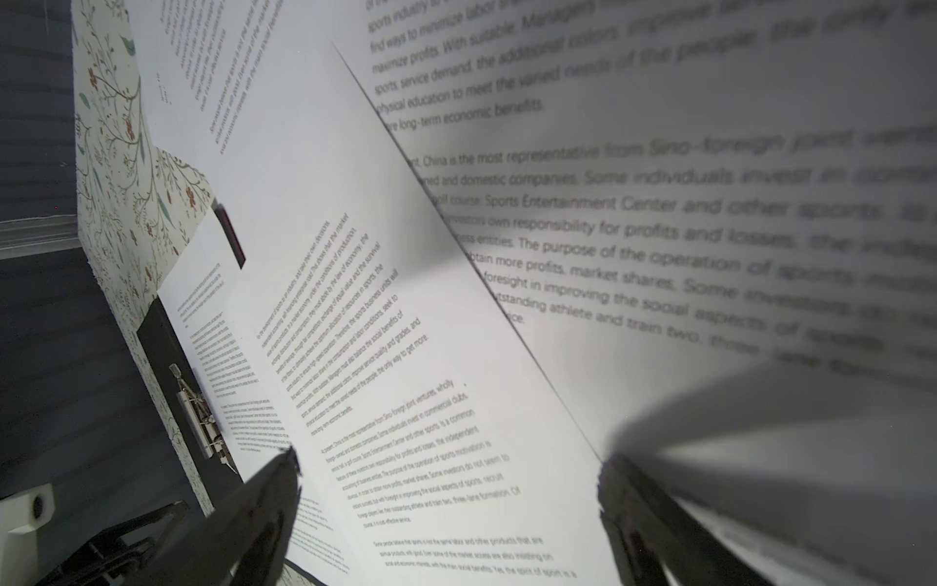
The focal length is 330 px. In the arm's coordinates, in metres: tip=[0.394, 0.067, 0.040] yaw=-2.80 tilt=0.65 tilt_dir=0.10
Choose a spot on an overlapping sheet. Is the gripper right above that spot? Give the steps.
Overlapping sheet: pixel (660, 203)
Spot straight below the gripper: (500, 413)
Offset right in the image: about 0.037 m
Offset up in the image: about 0.071 m
Image right, in the arm's axes = (cos(yaw), sin(yaw)) = (cos(-2.80), sin(-2.80)) = (-0.942, -0.335)
Image up, in the arm's axes = (-sin(yaw), cos(yaw)) = (0.335, -0.942)
Move = offset right * image right + offset up * image up = 0.037 * (-0.942, -0.335) + 0.071 * (0.335, -0.942) = (-0.011, -0.079) m
New position = tip + move = (0.394, 0.067) + (-0.011, -0.079) = (0.383, -0.012) m
Distance to move = sqrt((-0.011)^2 + (-0.079)^2) = 0.080 m
Lined up (within 0.02 m)? 0.080 >= 0.02, so no
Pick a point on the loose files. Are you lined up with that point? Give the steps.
Loose files: pixel (406, 303)
Spot straight below the gripper: (500, 413)
Offset right in the image: about -0.044 m
Offset up in the image: about 0.029 m
Image right, in the arm's axes = (cos(yaw), sin(yaw)) = (cos(-2.80), sin(-2.80)) = (-0.942, -0.335)
Image up, in the arm's axes = (-sin(yaw), cos(yaw)) = (0.335, -0.942)
Move = offset right * image right + offset up * image up = -0.044 * (-0.942, -0.335) + 0.029 * (0.335, -0.942) = (0.051, -0.013) m
New position = tip + move = (0.394, 0.067) + (0.051, -0.013) = (0.445, 0.054) m
Distance to move = sqrt(0.051^2 + (-0.013)^2) = 0.053 m
Lined up (within 0.02 m)? 0.053 >= 0.02, so no
